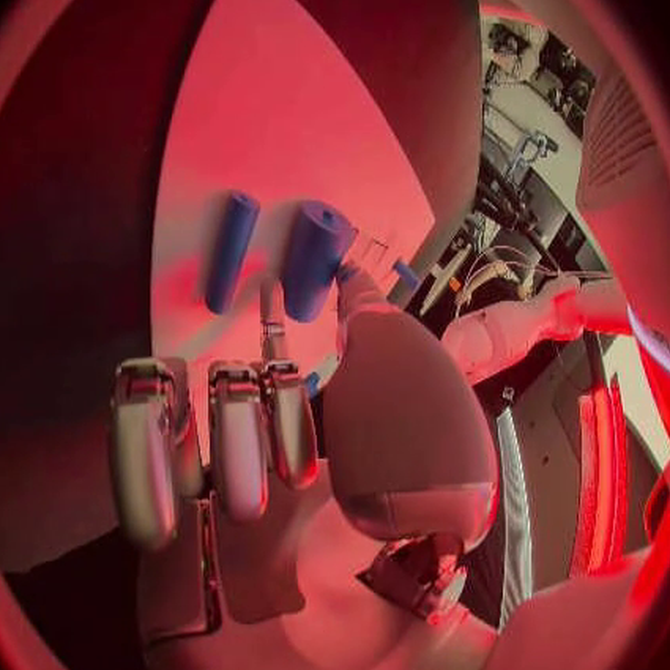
**Which is farther from the spot the photo was taken from, the thinner peg seen at [230, 248] or point [311, 375]?**
That's point [311, 375].

**What's the depth to point [210, 126]? In centimetres, please.**
I'd estimate 5.9 cm.

**Which one is more distant from the lens: point [297, 243] or point [186, 205]?**
Probably point [297, 243].

**Please tell me whether point [223, 210] or point [388, 115] is farther from the camera.**
Point [388, 115] is further.

**Guess how far point [249, 248] is from the lens. In centimetres, please.**
Point [249, 248] sits about 11.2 cm away.

